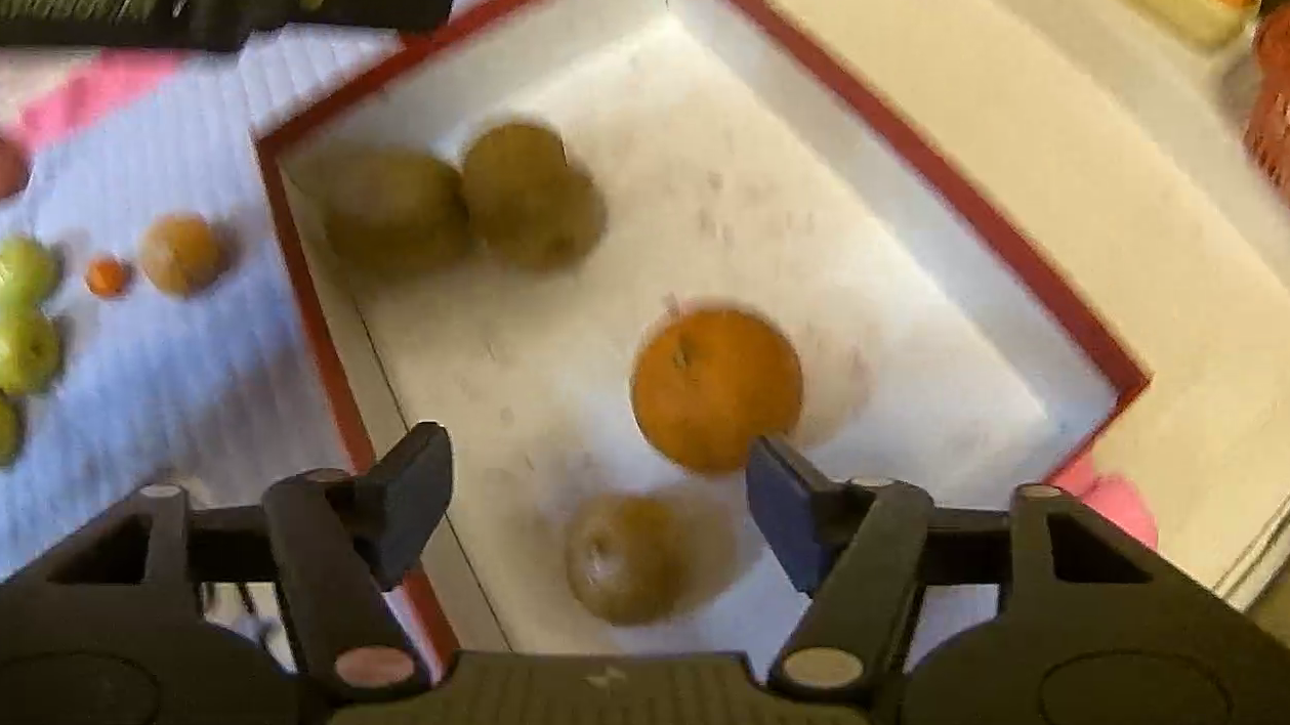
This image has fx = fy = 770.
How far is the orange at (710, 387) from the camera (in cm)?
26.1
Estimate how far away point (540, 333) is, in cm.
31.7
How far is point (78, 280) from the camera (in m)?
0.380
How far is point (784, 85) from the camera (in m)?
0.326
